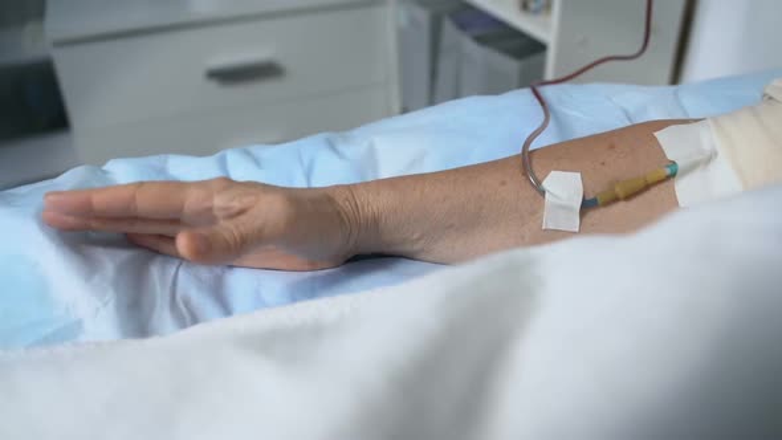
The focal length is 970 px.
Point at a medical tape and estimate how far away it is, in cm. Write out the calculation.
Location: (562, 200)
Endpoints: (561, 229), (563, 171)
Size in the image = sqrt((563 - 561)**2 + (229 - 171)**2) = 58 px
Physical size ~ 3.6 cm
Distance from the camera = focal length * physical size / size in the image = 970 * 3.6 / 58 = 60.2 cm
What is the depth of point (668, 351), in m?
0.405
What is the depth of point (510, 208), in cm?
60.4
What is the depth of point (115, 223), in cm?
56.1
